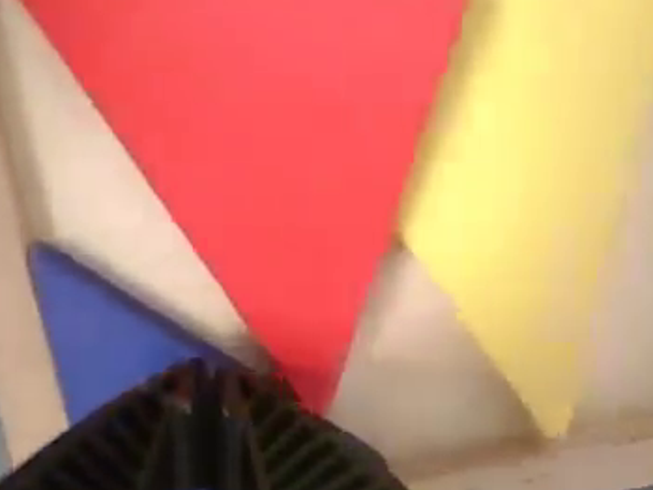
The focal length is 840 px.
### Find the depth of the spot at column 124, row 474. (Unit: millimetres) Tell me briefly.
Depth: 100 mm.

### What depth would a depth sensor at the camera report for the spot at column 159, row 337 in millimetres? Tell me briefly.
122 mm, roughly.

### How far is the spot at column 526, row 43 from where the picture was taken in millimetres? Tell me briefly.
Depth: 119 mm.

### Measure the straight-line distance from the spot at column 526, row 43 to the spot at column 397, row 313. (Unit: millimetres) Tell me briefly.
Roughly 44 mm.

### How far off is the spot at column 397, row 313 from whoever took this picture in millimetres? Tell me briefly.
Depth: 134 mm.

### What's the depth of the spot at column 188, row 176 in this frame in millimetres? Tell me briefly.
Looks like 118 mm.

